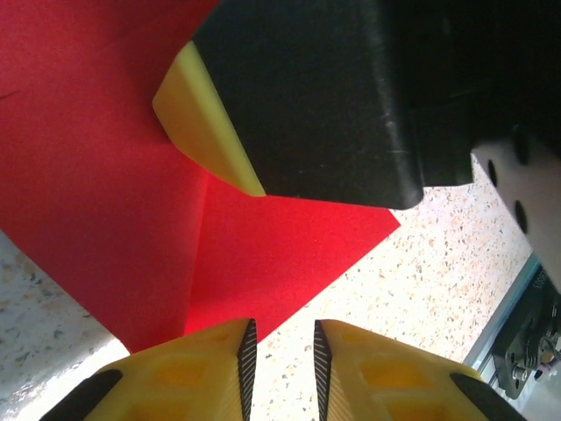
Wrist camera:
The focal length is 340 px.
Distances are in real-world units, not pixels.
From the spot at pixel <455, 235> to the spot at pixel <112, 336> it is nineteen centimetres.
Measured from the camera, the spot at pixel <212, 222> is eleven centimetres away.
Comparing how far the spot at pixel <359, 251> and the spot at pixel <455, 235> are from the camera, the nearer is the spot at pixel <359, 251>.
